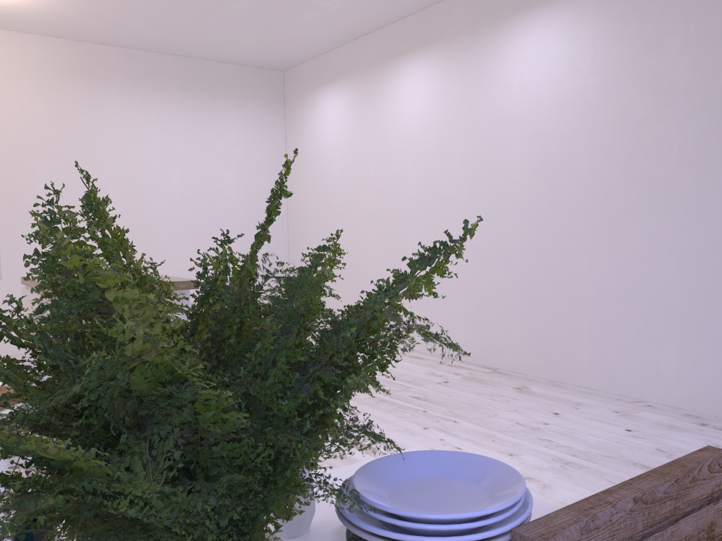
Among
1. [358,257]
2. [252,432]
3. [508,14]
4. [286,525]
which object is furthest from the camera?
[358,257]

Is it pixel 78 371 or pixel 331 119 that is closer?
pixel 78 371

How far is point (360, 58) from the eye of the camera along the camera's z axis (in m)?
6.09

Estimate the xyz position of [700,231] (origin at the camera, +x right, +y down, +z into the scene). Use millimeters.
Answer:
(1911, -219, 3570)

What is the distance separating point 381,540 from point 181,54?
22.4 feet

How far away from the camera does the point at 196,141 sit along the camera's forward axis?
6.72 m

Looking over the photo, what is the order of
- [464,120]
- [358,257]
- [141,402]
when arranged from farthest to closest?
[358,257], [464,120], [141,402]

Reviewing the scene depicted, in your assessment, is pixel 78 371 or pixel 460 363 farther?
pixel 460 363

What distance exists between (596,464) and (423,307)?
9.04 ft

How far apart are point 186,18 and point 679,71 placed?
3.94 m

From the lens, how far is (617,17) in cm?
391

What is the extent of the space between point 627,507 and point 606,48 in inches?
159

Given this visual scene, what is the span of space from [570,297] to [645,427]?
113 centimetres

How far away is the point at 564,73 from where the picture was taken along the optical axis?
4241mm

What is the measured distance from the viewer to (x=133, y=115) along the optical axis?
6.33 meters

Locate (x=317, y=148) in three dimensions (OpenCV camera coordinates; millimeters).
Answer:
(-467, -1314, 6796)

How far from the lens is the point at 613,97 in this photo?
396cm

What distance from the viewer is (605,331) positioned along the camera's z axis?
4091 mm

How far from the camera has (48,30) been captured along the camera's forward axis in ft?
18.7

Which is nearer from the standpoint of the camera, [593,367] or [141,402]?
[141,402]

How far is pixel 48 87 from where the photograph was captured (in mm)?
5872

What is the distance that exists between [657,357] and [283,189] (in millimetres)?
3847

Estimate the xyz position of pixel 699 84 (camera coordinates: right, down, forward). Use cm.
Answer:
(189, -104, 353)
